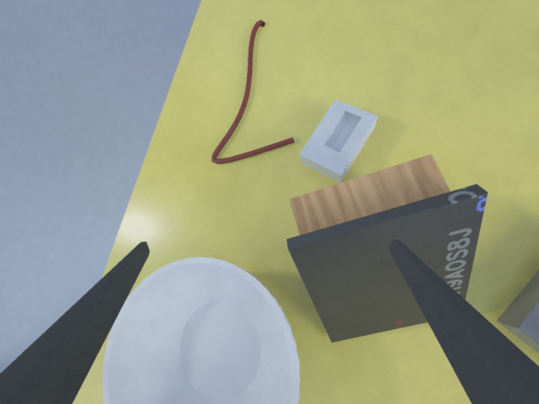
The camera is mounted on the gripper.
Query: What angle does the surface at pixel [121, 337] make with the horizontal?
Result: 78°
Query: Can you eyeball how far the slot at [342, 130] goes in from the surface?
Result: 0.6 centimeters
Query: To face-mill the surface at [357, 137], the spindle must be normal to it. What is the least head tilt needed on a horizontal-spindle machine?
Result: 90°
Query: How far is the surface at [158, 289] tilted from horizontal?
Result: 64°
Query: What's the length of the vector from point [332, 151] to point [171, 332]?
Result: 21.9 centimeters
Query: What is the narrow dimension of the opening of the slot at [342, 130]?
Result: 1.7 centimeters
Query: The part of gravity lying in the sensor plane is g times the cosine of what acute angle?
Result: 70°
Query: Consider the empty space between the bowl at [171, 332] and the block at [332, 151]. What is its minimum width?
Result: 11.0 centimeters
